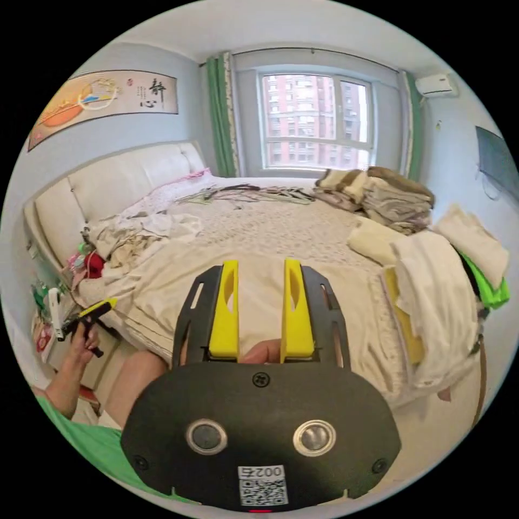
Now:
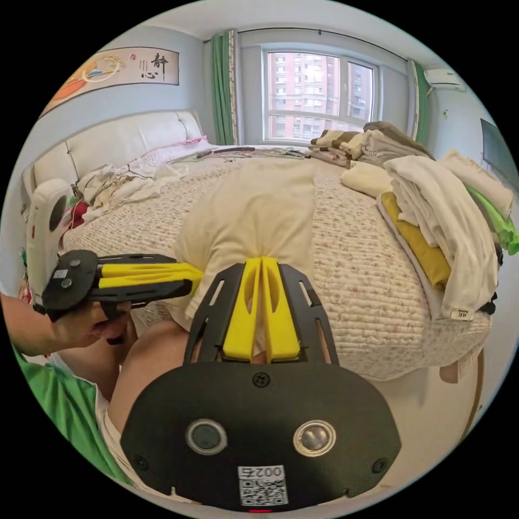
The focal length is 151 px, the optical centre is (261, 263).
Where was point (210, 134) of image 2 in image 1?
[212, 165]
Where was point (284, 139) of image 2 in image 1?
[282, 166]
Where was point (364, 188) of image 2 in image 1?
[369, 254]
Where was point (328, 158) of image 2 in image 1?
[332, 201]
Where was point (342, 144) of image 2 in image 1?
[345, 188]
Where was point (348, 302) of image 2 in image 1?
hidden
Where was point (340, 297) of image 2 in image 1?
hidden
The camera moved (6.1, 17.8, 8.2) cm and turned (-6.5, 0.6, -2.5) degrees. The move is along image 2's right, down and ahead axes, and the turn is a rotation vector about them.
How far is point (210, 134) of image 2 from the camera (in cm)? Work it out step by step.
Same point in image 1: (212, 165)
Lens distortion: too large to triangulate
Depth by eye ~ 188.7 cm
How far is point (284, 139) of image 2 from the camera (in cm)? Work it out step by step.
Same point in image 1: (282, 166)
Lens distortion: too large to triangulate
Depth by eye ~ 209.8 cm
